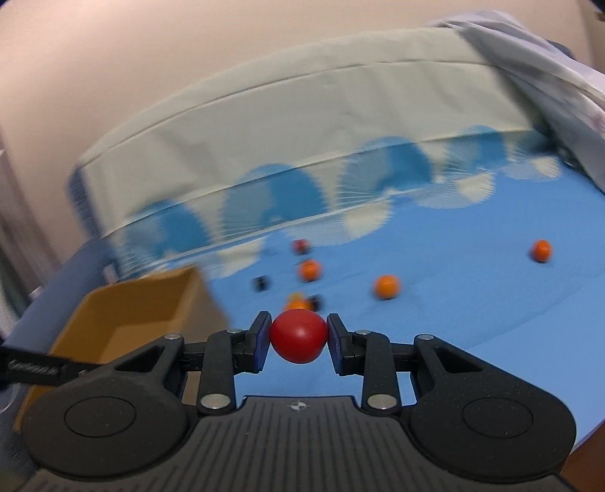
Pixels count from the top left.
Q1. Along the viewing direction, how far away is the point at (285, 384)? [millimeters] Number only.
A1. 350

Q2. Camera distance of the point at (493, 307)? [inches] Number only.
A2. 13.0

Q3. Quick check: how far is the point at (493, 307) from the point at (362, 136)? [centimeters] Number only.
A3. 48.7

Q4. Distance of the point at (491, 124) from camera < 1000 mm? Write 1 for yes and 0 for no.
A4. 1

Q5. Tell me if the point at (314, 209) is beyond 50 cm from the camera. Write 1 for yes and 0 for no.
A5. 1

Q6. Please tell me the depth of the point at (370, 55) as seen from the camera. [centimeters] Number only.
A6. 56.6

